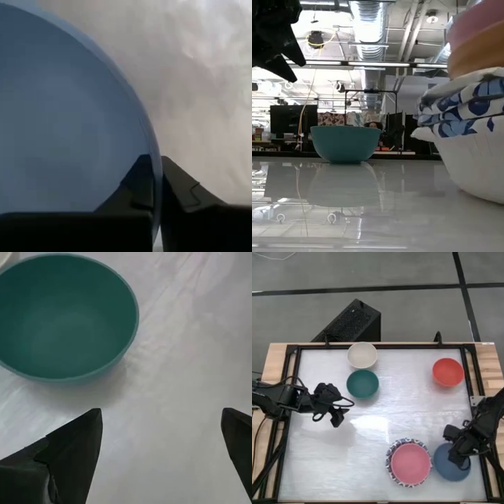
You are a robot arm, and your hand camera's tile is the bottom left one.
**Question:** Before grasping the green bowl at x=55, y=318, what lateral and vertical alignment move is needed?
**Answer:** 11.3 cm left / 3.3 cm up

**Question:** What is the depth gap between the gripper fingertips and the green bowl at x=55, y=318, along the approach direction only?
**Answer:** ~18.1 cm

